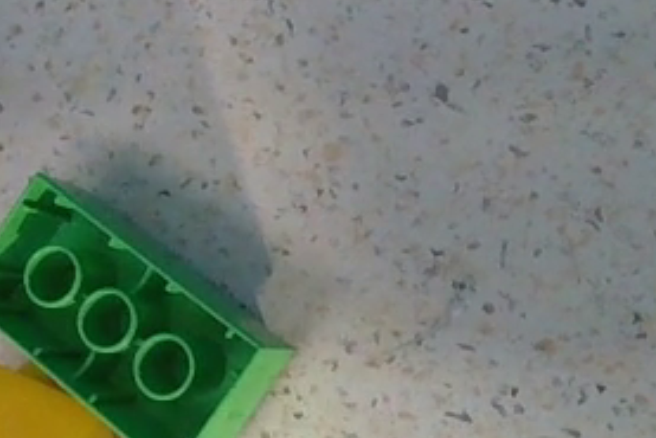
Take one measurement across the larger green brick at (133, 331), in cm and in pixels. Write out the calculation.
Physical span ≈ 6.6 cm
Endpoints: (3, 226), (246, 423)
Span in pixels = √((246 − 3)² + (423 − 226)²) = 313 px
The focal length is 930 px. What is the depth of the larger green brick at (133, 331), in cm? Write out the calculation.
Depth = focal length × physical span ÷ span in pixels = 930 × 6.6 ÷ 313 = 19.6 cm
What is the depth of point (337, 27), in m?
0.209
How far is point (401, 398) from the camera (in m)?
0.193
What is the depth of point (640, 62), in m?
0.192
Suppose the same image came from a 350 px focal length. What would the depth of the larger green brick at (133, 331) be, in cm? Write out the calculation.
Depth = focal length × physical span ÷ span in pixels = 350 × 6.6 ÷ 313 = 7.4 cm
